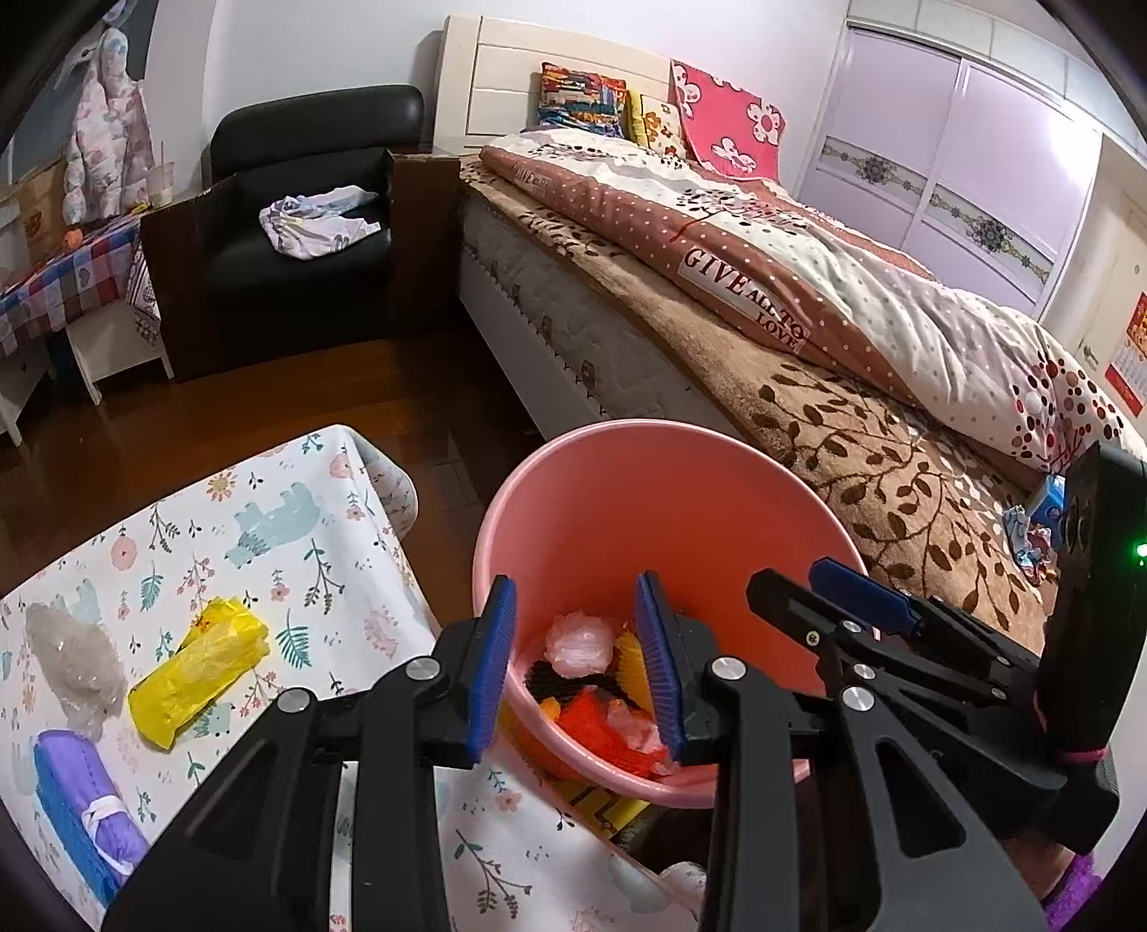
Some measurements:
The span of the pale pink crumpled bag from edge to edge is 2.3 inches.
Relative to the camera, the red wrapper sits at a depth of 10.2 inches.
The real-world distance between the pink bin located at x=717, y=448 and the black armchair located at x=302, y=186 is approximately 59.8 inches.
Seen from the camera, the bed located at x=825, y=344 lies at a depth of 16.1 inches.
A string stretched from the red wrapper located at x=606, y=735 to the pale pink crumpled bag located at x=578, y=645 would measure 3.6 inches.
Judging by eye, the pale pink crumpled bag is 13.5 inches from the camera.
